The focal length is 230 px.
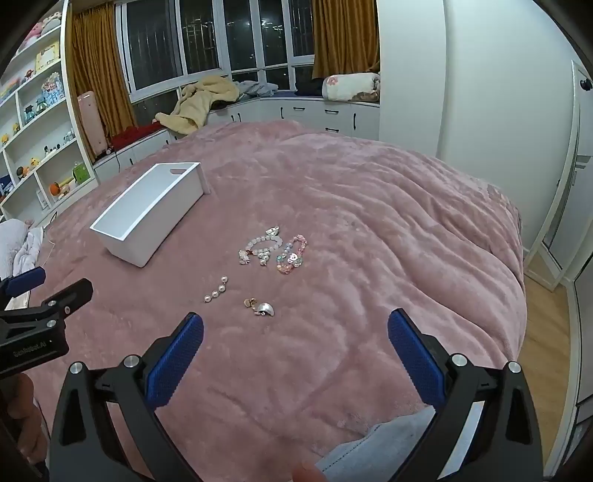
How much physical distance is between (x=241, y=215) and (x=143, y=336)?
34.0 centimetres

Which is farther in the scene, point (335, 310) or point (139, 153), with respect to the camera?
point (139, 153)

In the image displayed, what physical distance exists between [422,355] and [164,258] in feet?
1.638

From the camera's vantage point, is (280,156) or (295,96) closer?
(280,156)

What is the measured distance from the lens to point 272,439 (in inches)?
7.62

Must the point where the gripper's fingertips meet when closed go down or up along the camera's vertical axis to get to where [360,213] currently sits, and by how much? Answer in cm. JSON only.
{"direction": "up", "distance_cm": 10.8}

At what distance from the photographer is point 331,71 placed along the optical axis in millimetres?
1792

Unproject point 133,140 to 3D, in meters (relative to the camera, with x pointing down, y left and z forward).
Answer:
(-0.856, 1.322, 1.350)

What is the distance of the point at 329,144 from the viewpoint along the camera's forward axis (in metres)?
0.800

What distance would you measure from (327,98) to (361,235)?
163.1 centimetres

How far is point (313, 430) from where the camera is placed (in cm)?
19.6

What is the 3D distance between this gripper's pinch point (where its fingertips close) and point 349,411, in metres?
0.176

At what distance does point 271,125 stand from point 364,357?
95.5cm

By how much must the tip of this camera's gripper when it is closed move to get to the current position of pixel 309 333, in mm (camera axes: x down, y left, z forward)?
(81, -16, 163)

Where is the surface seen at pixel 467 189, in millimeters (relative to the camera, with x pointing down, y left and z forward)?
(-159, -478, 491)

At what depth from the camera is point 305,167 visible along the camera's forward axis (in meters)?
0.668

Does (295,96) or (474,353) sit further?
(295,96)

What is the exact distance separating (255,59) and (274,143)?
2.623m

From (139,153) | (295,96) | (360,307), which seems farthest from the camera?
(295,96)

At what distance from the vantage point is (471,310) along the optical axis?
0.830ft

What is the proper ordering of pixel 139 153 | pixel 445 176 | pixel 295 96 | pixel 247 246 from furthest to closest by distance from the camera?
pixel 295 96 > pixel 139 153 > pixel 445 176 > pixel 247 246

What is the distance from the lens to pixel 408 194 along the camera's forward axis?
1.670 feet

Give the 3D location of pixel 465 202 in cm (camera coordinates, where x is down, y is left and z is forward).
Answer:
(-10.7, -41.5, 44.0)

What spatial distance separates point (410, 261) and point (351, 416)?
0.894ft

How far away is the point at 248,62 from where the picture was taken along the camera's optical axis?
2.233 meters

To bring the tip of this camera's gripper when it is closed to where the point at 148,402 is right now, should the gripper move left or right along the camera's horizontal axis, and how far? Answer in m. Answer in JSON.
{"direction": "left", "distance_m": 0.051}

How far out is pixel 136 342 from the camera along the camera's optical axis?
306mm
